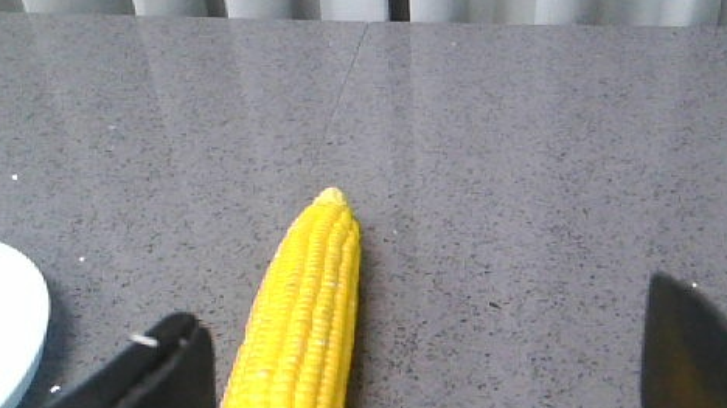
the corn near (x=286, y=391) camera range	29 cm
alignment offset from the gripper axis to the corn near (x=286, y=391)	left: 5 cm, down: 12 cm
